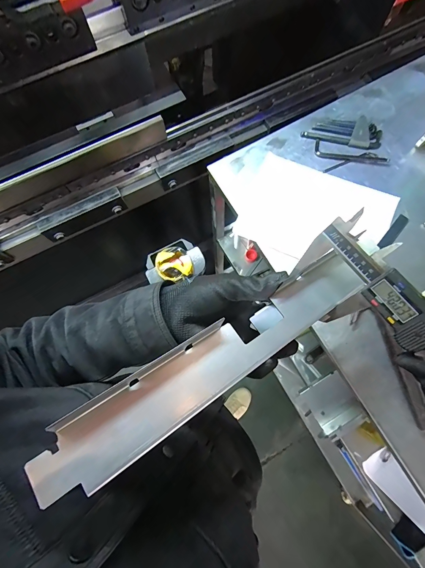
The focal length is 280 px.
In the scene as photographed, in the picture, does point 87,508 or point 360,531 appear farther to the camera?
point 360,531

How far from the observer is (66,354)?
328mm

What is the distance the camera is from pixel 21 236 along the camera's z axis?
2.159 ft

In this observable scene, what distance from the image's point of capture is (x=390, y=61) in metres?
0.76

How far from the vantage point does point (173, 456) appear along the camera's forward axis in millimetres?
313

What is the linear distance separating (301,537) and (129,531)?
1.47 metres

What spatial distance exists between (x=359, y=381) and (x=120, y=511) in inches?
17.79

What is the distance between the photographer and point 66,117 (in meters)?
0.50

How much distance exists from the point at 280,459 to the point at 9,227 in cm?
146.2

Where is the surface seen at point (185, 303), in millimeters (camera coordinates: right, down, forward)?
(-28, 20, 289)

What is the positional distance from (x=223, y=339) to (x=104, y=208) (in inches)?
21.79

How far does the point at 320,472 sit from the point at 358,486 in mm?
162

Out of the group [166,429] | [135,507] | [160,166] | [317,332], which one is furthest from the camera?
[160,166]

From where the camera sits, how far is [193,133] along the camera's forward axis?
0.66m

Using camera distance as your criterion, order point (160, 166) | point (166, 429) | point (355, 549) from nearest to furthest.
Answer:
point (166, 429), point (160, 166), point (355, 549)

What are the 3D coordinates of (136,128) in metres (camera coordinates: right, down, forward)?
(-0.159, -0.325, 0.587)

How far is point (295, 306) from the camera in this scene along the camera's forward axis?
27.7 centimetres

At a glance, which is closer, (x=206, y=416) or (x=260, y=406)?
(x=206, y=416)

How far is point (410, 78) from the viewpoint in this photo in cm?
68.7

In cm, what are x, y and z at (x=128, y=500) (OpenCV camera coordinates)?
(-7.1, 18.3, 23.6)

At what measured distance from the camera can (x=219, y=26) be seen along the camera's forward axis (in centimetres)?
77.4

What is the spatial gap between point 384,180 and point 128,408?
684 millimetres

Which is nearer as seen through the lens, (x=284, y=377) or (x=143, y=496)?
(x=143, y=496)
